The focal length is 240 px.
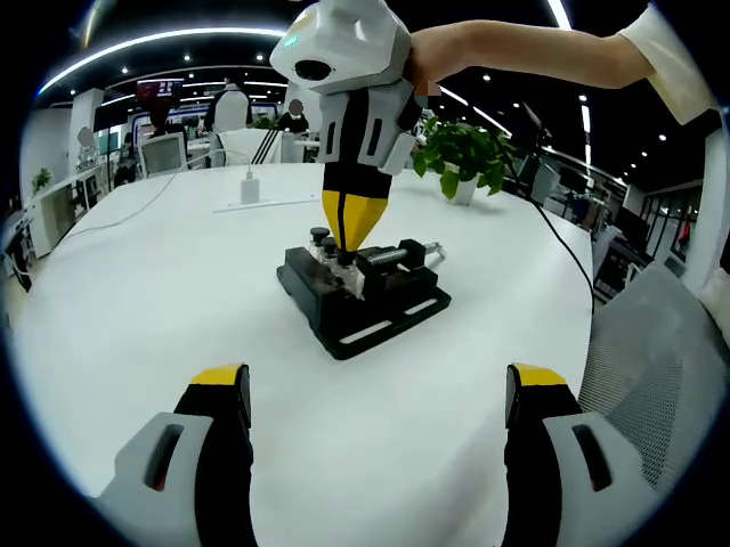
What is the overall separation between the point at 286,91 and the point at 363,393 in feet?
20.43

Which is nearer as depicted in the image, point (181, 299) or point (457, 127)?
point (181, 299)

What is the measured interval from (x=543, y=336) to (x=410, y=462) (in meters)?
0.22

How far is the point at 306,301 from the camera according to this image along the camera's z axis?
194 mm

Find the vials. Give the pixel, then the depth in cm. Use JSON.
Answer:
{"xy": [318, 242], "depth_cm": 21.5}

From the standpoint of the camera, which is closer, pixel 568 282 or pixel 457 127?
pixel 568 282

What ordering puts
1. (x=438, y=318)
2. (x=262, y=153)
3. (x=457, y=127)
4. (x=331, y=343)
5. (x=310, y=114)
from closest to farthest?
(x=331, y=343)
(x=438, y=318)
(x=457, y=127)
(x=262, y=153)
(x=310, y=114)

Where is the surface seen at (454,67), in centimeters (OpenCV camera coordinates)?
(6.0, -14.8, 12.7)

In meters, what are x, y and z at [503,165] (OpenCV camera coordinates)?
(0.417, -0.324, 0.649)

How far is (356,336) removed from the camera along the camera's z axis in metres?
0.20

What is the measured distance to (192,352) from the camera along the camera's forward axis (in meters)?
0.14

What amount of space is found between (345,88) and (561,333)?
35.6cm

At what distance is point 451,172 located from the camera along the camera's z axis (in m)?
0.67

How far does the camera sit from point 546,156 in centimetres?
415.3

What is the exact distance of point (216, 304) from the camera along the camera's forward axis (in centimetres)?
19.2

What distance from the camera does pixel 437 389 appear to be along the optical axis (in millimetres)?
161

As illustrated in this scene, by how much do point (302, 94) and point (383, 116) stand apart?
5612 mm

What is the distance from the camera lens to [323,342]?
181mm
